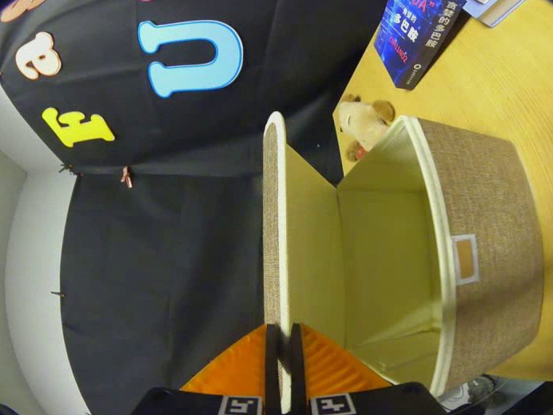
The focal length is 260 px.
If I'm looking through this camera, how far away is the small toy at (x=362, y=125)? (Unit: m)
0.53
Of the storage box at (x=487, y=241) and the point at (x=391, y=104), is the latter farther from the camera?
yes
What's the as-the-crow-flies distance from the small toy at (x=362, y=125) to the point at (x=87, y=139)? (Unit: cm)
112
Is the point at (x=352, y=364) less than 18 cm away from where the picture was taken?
yes
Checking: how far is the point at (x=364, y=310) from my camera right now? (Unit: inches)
12
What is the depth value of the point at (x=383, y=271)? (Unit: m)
0.33
